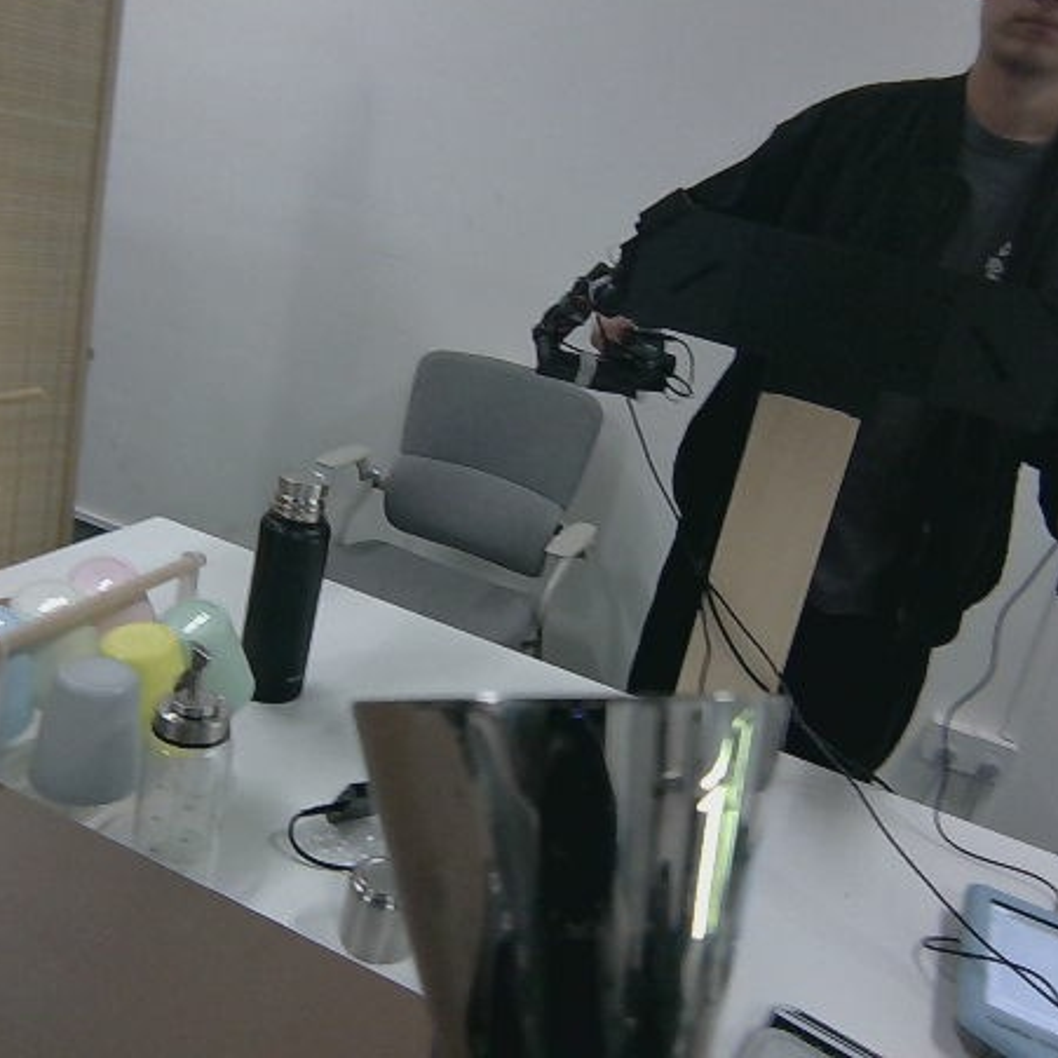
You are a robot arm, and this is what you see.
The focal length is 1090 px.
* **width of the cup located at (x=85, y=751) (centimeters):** 6.6
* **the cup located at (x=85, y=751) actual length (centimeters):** 10.0
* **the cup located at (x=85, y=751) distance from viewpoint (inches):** 28.9
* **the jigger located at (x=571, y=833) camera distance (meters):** 0.166
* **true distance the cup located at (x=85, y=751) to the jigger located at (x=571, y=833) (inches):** 25.3
